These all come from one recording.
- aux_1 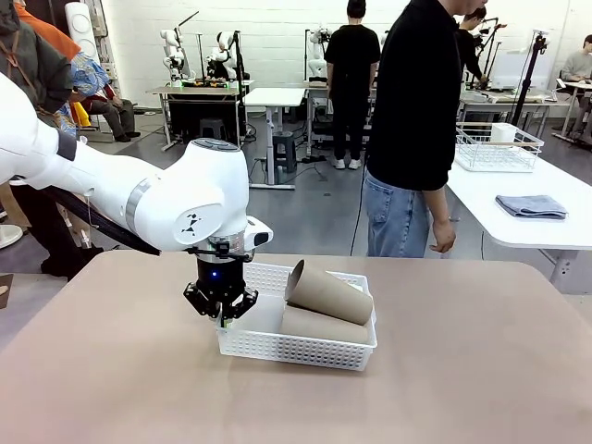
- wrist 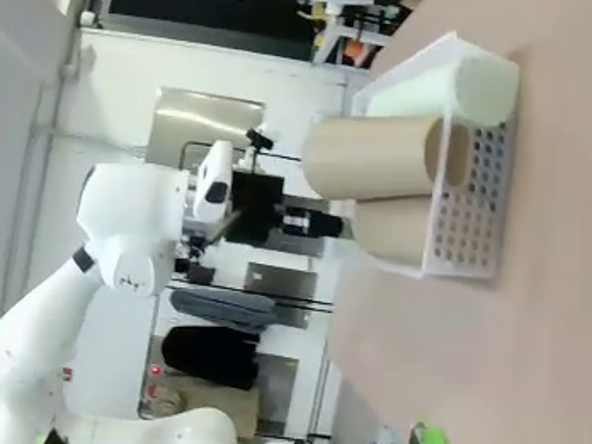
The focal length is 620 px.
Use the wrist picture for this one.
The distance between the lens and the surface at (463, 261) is 50.4 cm.
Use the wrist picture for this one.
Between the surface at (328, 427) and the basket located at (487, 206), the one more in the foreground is the basket located at (487, 206).
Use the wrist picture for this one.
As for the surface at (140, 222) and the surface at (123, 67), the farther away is the surface at (123, 67).
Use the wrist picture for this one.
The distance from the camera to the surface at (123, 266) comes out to 69.3 cm.
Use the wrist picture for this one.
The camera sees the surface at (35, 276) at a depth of 423.2 cm.
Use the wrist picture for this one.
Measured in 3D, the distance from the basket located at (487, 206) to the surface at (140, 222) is 38.0 cm.
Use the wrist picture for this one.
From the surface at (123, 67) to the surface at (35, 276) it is 166.9 cm.
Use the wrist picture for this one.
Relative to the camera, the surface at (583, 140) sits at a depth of 40.9 cm.
